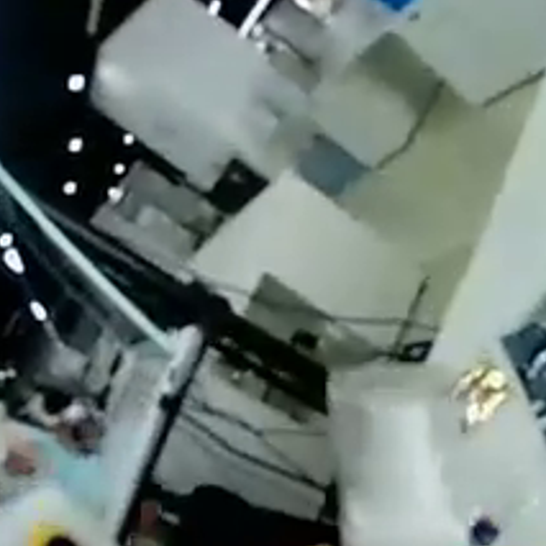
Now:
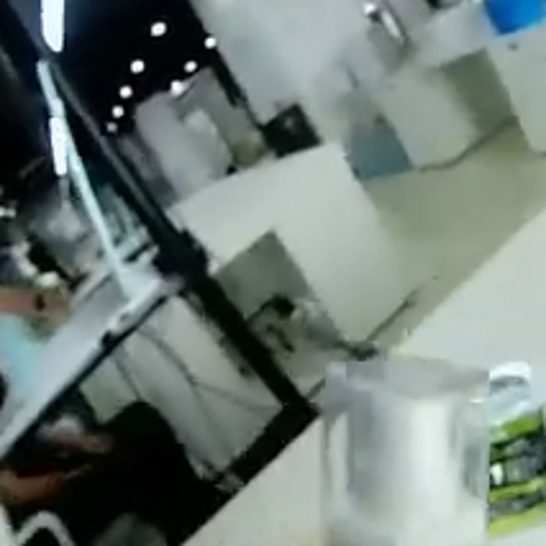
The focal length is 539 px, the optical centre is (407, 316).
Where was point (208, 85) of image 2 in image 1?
[144, 178]
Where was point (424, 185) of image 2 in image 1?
[387, 178]
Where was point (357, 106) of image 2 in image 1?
[291, 134]
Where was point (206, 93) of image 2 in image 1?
[145, 187]
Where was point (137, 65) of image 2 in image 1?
[69, 186]
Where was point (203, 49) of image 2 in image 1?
[125, 148]
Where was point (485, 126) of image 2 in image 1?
[419, 102]
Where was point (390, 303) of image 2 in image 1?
[408, 292]
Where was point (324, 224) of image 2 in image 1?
[311, 249]
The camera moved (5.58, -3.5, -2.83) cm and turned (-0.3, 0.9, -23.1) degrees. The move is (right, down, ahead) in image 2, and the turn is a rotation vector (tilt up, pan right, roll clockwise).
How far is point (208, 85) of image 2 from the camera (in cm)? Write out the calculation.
In image 1: (144, 178)
Lens distortion: too large to triangulate
Estimated depth ≈ 479.0 cm
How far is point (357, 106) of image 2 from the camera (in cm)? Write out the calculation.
In image 1: (291, 134)
Lens distortion: too large to triangulate
Estimated depth ≈ 401.9 cm
